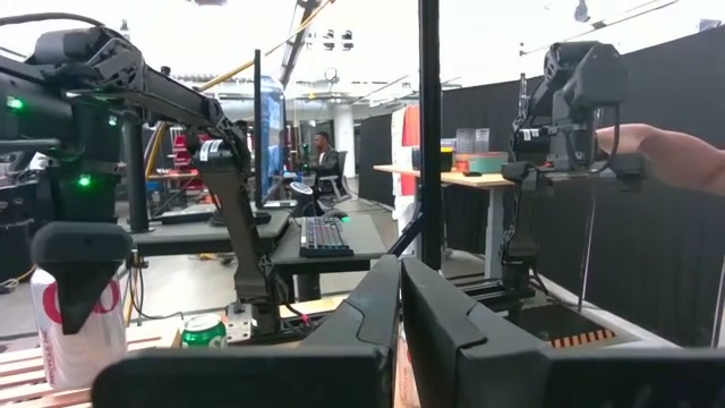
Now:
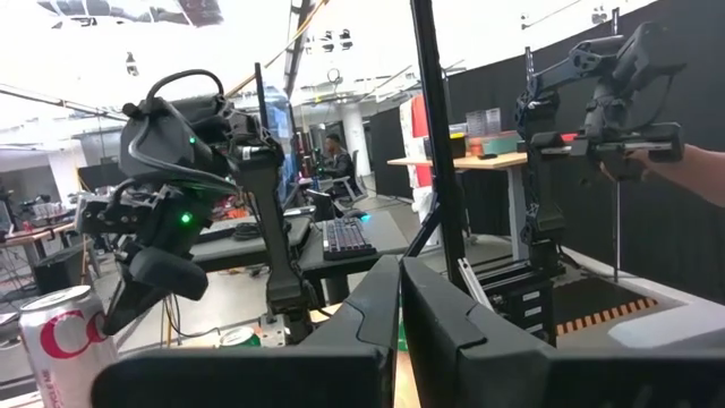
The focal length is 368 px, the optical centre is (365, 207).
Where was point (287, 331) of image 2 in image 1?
[254, 323]
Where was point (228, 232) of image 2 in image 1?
[204, 216]
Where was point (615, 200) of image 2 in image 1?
[588, 231]
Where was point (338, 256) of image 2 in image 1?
[314, 254]
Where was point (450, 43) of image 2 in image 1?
[450, 58]
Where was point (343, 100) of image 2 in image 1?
[337, 100]
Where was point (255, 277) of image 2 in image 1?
[226, 265]
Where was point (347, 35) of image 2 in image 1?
[349, 36]
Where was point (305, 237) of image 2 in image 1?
[283, 231]
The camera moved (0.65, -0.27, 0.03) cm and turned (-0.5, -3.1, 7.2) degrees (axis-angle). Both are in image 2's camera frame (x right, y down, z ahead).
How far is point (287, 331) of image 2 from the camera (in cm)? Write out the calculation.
In image 1: (254, 323)
Lens distortion: small
Without the rotation = (254, 323) rotated by (0.5, 3.1, -7.2) degrees = (290, 329)
Parallax in x = 290 - 287 = 3 px, too small to triangulate
Estimated depth ≈ 76.1 cm
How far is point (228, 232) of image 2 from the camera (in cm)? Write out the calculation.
In image 1: (204, 216)
Lens distortion: small
Without the rotation = (204, 216) rotated by (0.5, 3.1, -7.2) degrees = (229, 231)
Parallax in x = 229 - 228 = 1 px, too small to triangulate
Estimated depth ≈ 126.6 cm
